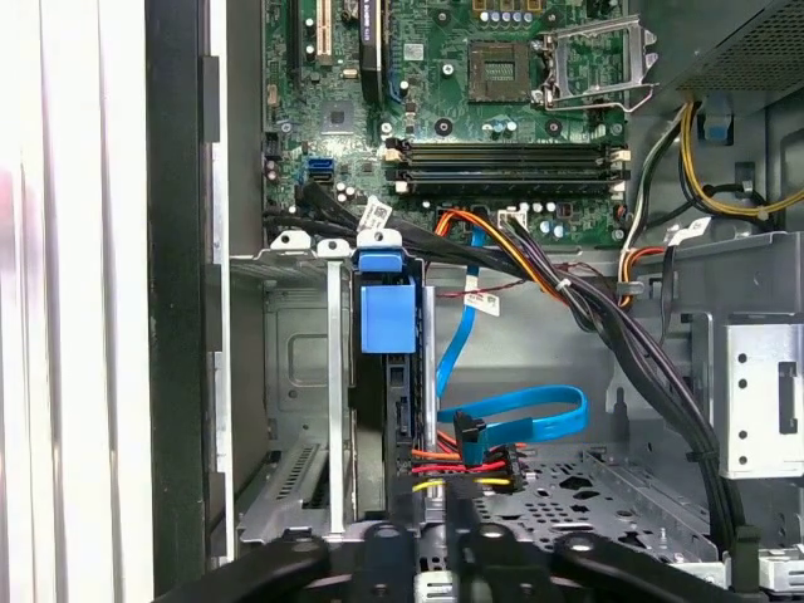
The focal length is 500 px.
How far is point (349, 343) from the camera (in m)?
0.200
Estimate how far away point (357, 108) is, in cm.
33.2
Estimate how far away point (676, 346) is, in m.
0.344
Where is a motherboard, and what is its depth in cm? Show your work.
Location: (415, 106)
Opposite edges: (265, 123), (624, 123)
Apparent span = 624 - 265 = 359 px
Actual span ≈ 24.2 cm
Depth = focal length × actual span / apparent span = 500 × 24.2 / 359 = 33.7 cm
